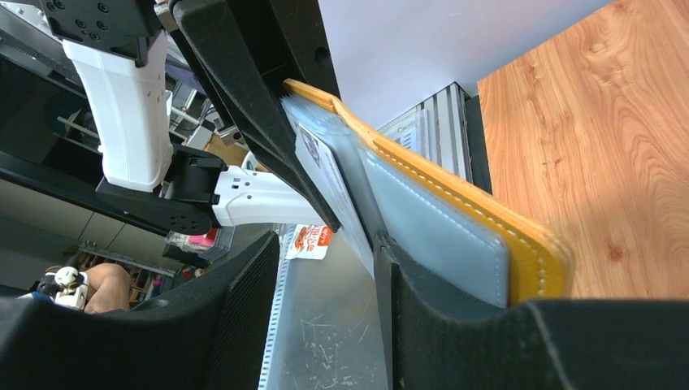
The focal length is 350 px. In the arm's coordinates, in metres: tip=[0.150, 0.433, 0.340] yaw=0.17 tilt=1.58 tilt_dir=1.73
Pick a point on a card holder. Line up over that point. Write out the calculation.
Card holder: pixel (532, 248)
Where the gripper would land: (583, 377)
Gap right in the picture ~ 0.076 m, after correcting for the viewing angle (in raw pixels, the point is left of the landing spot)
Gap up in the picture ~ -0.042 m, after correcting for the viewing angle (in raw pixels, the point is above the landing spot)
Picture right, in the arm's axes = (cos(yaw), sin(yaw)) = (cos(0.17), sin(0.17)) = (0.986, 0.169)
Picture up, in the arm's axes = (-sin(yaw), cos(yaw)) = (-0.169, 0.986)
Move = gap right * picture right + gap up * picture up = 0.076 * (0.986, 0.169) + (-0.042) * (-0.169, 0.986) = (0.082, -0.029) m
Target = tip + move = (0.150, 0.433) + (0.082, -0.029) = (0.232, 0.404) m
Distance to move = sqrt(0.082**2 + (-0.029)**2) = 0.087 m
Lined up before moving (within 0.02 m)? 0.087 >= 0.02, so no
